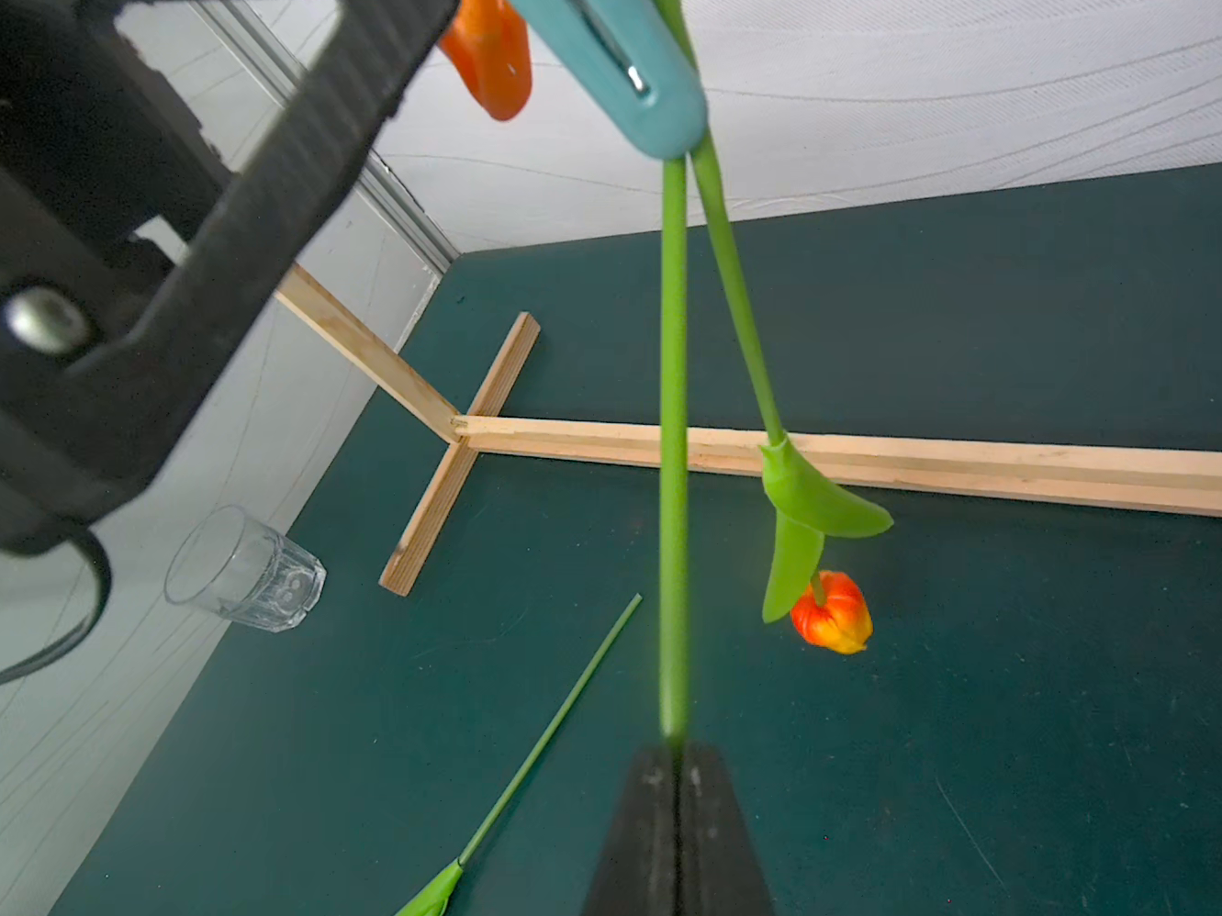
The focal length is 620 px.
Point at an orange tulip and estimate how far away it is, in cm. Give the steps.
Pixel: (832, 611)
Endpoints: (815, 645), (859, 588)
Size in pixels = sqrt((859 - 815)^2 + (645 - 588)^2) = 72 px
True size ≈ 3.6 cm
Distance = focal length * true size / size in pixels = 620 * 3.6 / 72 = 31.0 cm
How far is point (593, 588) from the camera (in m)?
0.44
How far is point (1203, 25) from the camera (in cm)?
37.5
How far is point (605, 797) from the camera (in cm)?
35.6
